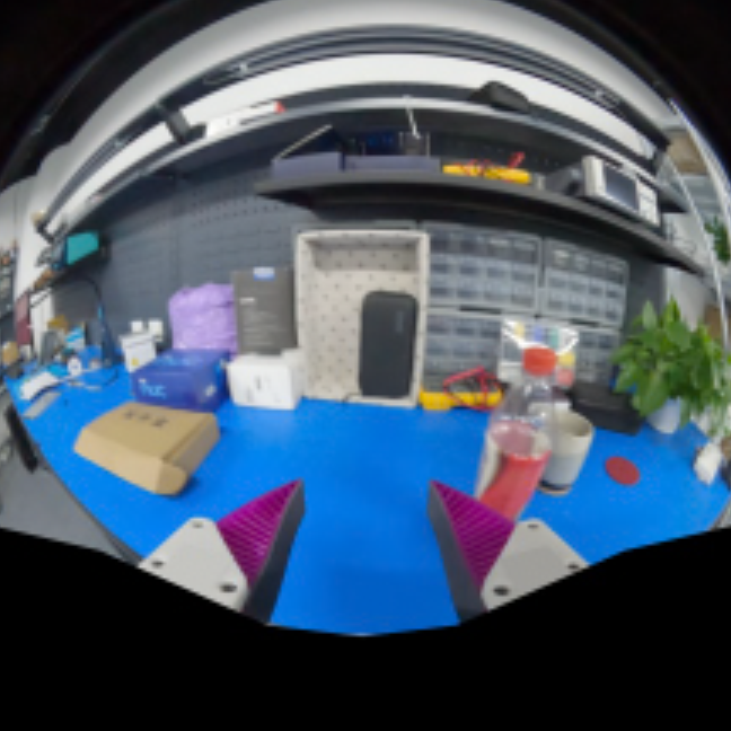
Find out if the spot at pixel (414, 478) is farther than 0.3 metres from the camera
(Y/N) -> Y
